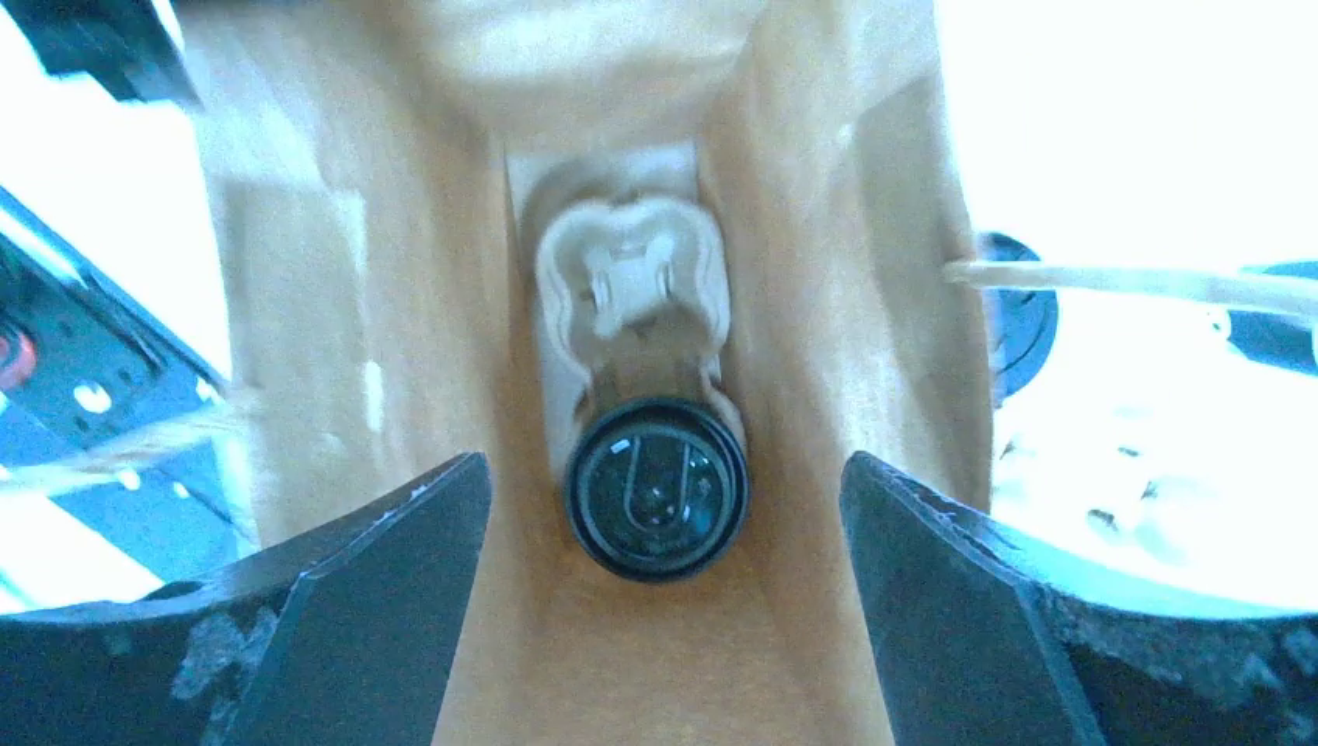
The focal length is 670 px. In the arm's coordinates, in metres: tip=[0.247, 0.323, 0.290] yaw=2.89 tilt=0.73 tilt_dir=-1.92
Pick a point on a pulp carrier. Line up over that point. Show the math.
Pulp carrier: at (630, 280)
Spot straight below the gripper: (630, 354)
Gap right in the picture ≈ 0.000 m
Gap up in the picture ≈ 0.039 m
Picture right, in the arm's axes = (cos(yaw), sin(yaw)) = (cos(2.89), sin(2.89)) = (-0.969, 0.249)
Picture up, in the arm's axes = (-sin(yaw), cos(yaw)) = (-0.249, -0.969)
Move = gap right · picture right + gap up · picture up = 0.000 · (-0.969, 0.249) + 0.039 · (-0.249, -0.969) = (-0.010, -0.038) m
Goal = tip + move = (0.247, 0.323) + (-0.010, -0.038) = (0.237, 0.285) m
Distance to move = √((-0.010)² + (-0.038)²) = 0.039 m
Lined up before moving (within 0.02 m)? 0.039 ≥ 0.02, so no
